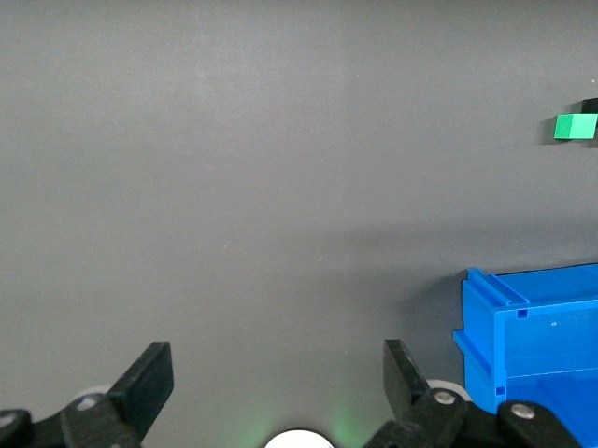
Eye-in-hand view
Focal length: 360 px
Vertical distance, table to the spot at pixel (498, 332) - 14.5 cm
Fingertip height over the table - 43.1 cm
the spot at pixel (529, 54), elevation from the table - 0.0 cm
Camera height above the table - 57.4 cm
